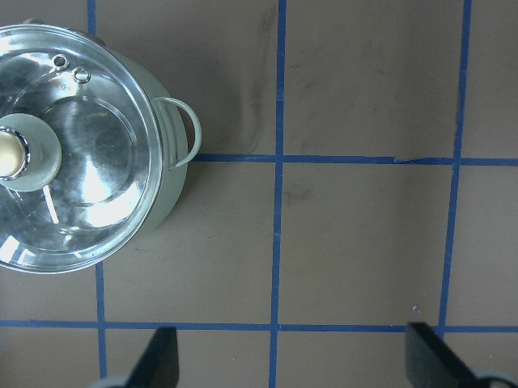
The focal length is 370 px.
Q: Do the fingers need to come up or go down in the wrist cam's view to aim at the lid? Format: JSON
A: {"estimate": "up"}
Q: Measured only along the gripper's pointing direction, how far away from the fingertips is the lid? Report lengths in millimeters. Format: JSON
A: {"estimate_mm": 271}
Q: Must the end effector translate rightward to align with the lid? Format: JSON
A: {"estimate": false}
